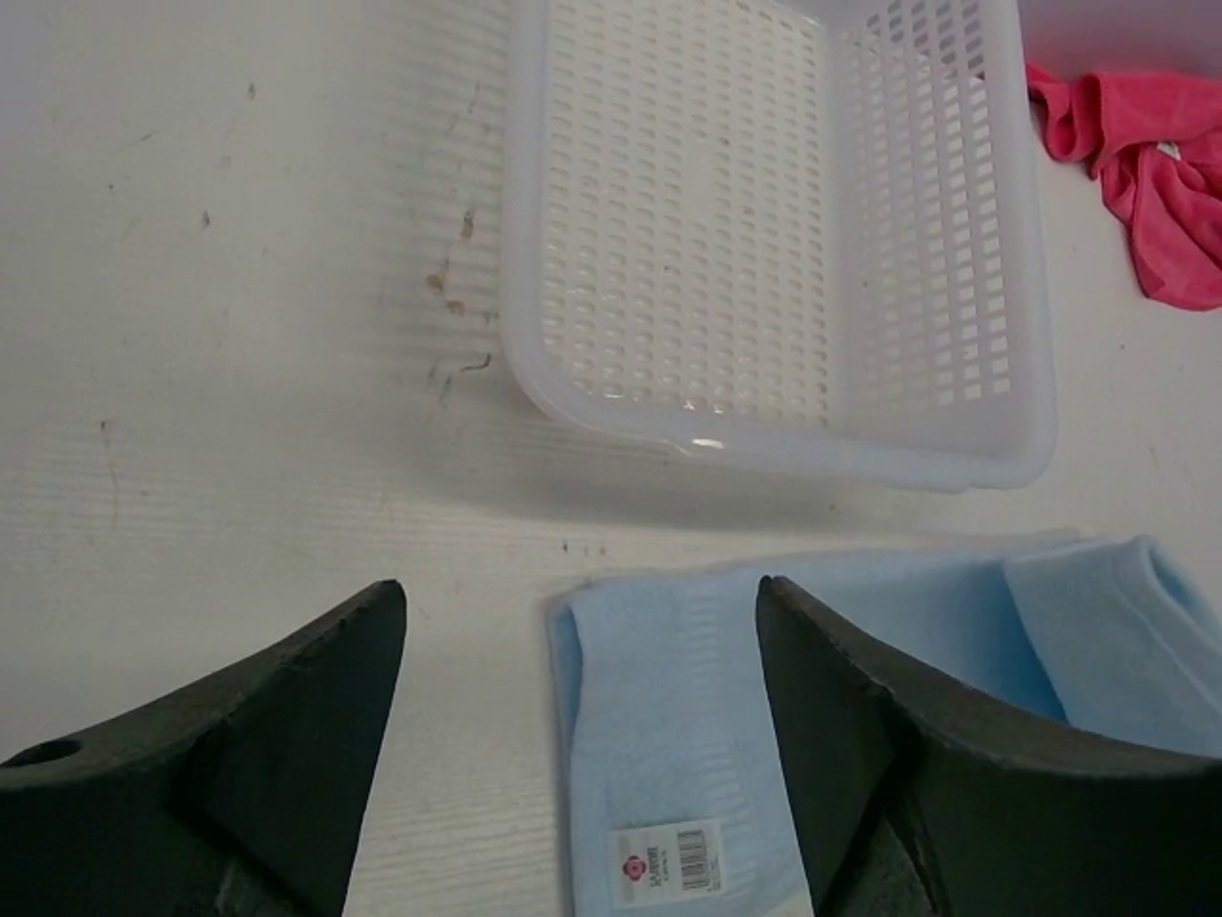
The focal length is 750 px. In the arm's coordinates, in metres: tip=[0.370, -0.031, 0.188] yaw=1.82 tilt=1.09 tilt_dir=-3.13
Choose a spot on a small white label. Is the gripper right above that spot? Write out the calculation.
Small white label: pixel (669, 864)
Spot straight below the gripper: (421, 602)
Error right in the image ≈ 0.114 m
Error up in the image ≈ -0.114 m
Image right, in the arm's axes = (cos(yaw), sin(yaw)) = (cos(1.82), sin(1.82)) = (-0.247, 0.969)
Image up, in the arm's axes = (-sin(yaw), cos(yaw)) = (-0.969, -0.247)
Move = error right · image right + error up · image up = 0.114 · (-0.247, 0.969) + (-0.114) · (-0.969, -0.247) = (0.082, 0.139) m
New position = tip + move = (0.370, -0.031) + (0.082, 0.139) = (0.452, 0.108) m
Length of the move = √(0.082² + 0.139²) = 0.161 m
Lined up (within 0.02 m)? 0.161 ≥ 0.02, so no
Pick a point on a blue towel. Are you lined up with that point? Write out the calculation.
Blue towel: pixel (669, 744)
Spot straight below the gripper: (421, 602)
Error right in the image ≈ 0.115 m
Error up in the image ≈ -0.062 m
Image right, in the arm's axes = (cos(yaw), sin(yaw)) = (cos(1.82), sin(1.82)) = (-0.247, 0.969)
Image up, in the arm's axes = (-sin(yaw), cos(yaw)) = (-0.969, -0.247)
Move = error right · image right + error up · image up = 0.115 · (-0.247, 0.969) + (-0.062) · (-0.969, -0.247) = (0.032, 0.127) m
New position = tip + move = (0.370, -0.031) + (0.032, 0.127) = (0.402, 0.096) m
Length of the move = √(0.032² + 0.127²) = 0.131 m
Lined up (within 0.02 m)? 0.131 ≥ 0.02, so no
